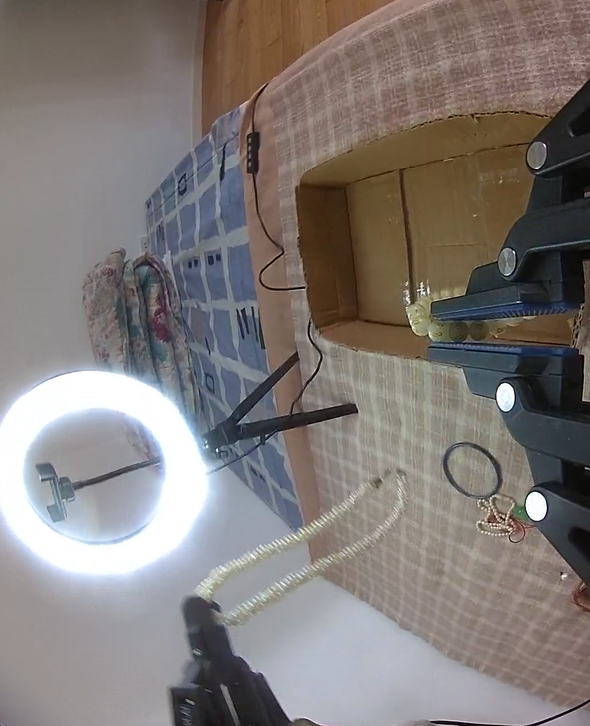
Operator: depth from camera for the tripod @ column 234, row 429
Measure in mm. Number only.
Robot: 451
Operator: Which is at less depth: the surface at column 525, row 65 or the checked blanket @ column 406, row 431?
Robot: surface at column 525, row 65
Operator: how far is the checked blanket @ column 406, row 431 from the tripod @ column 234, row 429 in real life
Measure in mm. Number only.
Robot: 219
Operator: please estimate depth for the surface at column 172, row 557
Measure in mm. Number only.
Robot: 815
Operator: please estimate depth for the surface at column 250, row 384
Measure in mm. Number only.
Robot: 766
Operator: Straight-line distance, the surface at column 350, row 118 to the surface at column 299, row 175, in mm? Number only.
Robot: 116
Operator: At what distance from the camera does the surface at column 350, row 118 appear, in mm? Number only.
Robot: 308
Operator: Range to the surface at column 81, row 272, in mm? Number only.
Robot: 1286
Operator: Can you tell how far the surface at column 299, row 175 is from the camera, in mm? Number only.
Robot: 409
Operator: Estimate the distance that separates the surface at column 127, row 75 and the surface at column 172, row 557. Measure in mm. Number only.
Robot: 1944
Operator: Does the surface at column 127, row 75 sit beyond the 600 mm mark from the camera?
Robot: yes
